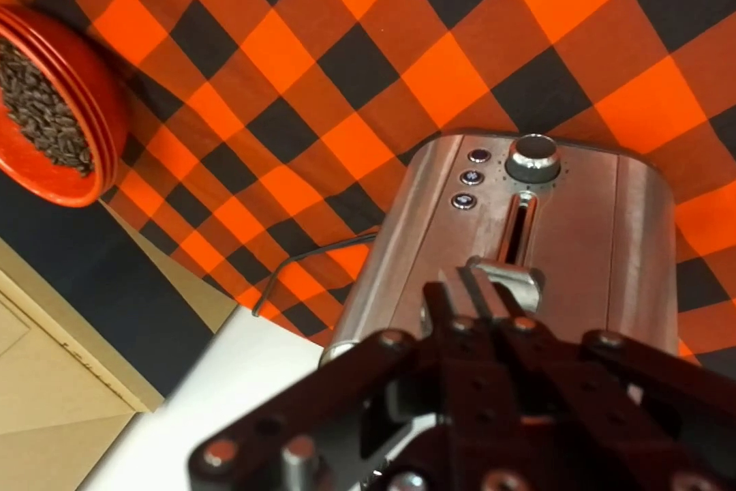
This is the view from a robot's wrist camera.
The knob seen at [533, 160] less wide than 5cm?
Yes
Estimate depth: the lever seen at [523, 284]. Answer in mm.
203mm
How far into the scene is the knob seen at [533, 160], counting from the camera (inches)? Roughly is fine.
10in
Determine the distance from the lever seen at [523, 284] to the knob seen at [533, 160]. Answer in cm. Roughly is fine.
8cm
